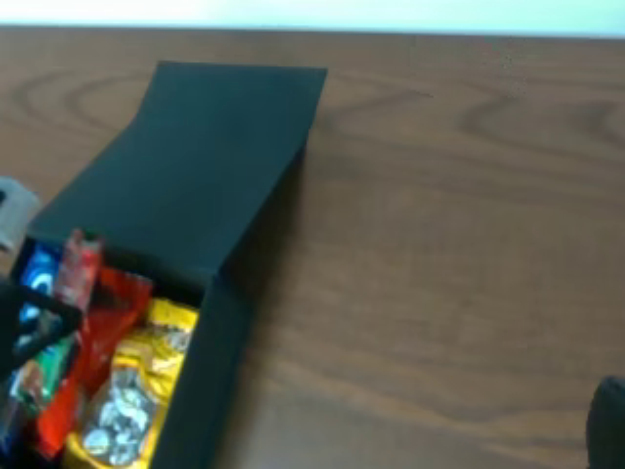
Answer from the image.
Q1. How far to go forward till I'm level with the yellow packet @ (110, 446)? No need to be exact.
A1. The gripper's remaining advance to be level with the yellow packet @ (110, 446) is 11 in.

Q2. The gripper should point straight at the yellow packet @ (110, 446). How far must it move in each in-plane direction? No need to be exact.
A2. To face the yellow packet @ (110, 446) head-on, the hand should translate 5 in left and 12 in down.

